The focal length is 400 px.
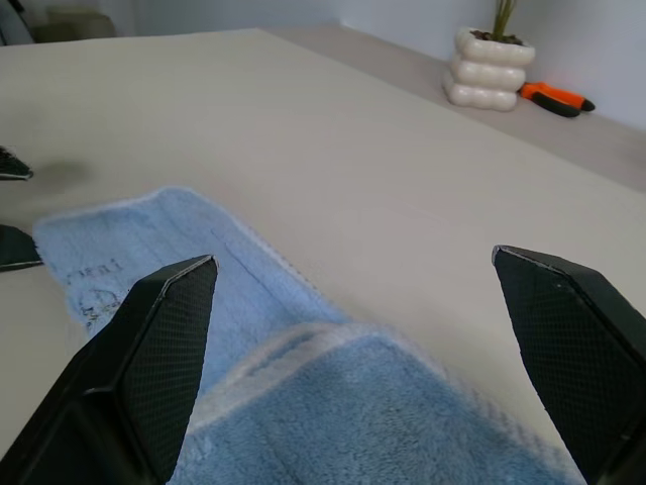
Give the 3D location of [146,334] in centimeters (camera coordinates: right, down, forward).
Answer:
(-2.8, 1.5, 6.4)

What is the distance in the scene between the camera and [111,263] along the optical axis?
227mm

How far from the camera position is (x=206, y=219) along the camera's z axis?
0.262 meters

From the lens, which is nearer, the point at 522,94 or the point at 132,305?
the point at 132,305

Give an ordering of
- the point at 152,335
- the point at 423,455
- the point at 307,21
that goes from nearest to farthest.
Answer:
1. the point at 152,335
2. the point at 423,455
3. the point at 307,21

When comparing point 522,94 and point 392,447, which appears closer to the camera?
point 392,447

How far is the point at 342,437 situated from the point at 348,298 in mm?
84

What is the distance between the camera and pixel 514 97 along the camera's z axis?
54.2 centimetres

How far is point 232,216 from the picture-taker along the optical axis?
0.893 feet

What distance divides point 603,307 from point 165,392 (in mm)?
76

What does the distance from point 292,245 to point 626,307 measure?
0.667ft

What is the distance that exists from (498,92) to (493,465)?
0.504 metres

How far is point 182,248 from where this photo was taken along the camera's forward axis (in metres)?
0.237

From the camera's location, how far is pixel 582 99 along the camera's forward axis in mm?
551

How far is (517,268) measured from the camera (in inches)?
3.59

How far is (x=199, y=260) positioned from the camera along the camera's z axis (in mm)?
95

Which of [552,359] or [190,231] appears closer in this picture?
[552,359]

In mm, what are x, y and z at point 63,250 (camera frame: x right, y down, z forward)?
(-152, 5, 234)

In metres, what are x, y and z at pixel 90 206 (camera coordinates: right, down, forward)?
(-0.154, -0.024, 0.267)

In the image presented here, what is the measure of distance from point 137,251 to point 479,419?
0.655 feet

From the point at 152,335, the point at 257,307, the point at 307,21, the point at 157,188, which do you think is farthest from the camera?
the point at 307,21

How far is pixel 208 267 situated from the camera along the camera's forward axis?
0.324 ft

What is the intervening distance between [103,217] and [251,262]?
0.107 m
